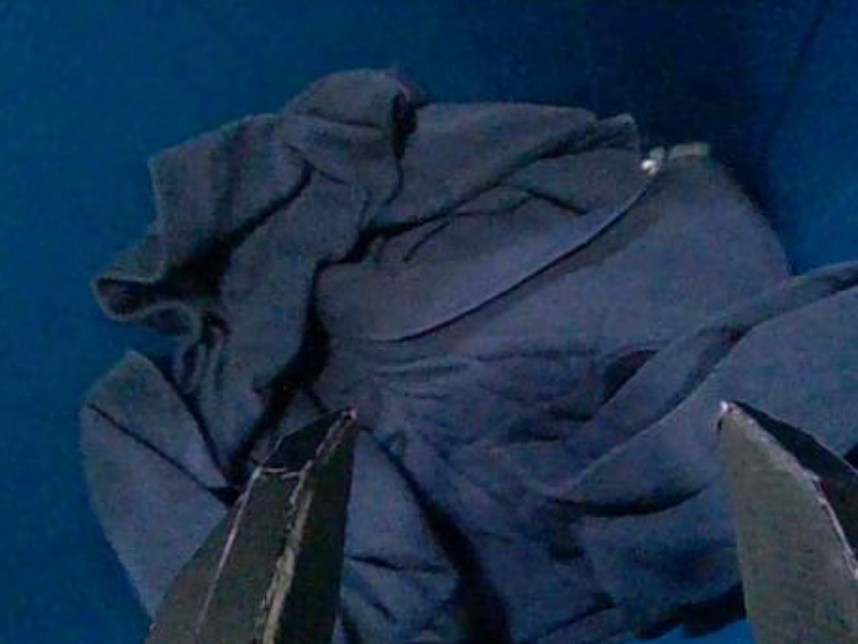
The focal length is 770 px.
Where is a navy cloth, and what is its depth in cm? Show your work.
Pixel: (537, 303)
Edge pixels: (437, 642), (537, 105)
Span in the image = √((537 - 437)² + (642 - 105)²) = 546 px
Real span ≈ 21.9 cm
Depth = focal length × real span / span in the image = 770 × 21.9 / 546 = 30.9 cm
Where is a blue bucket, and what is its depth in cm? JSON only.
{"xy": [840, 34], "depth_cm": 19.3}
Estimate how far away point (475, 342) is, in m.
0.311
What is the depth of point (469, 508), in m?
0.296
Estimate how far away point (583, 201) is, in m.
0.316
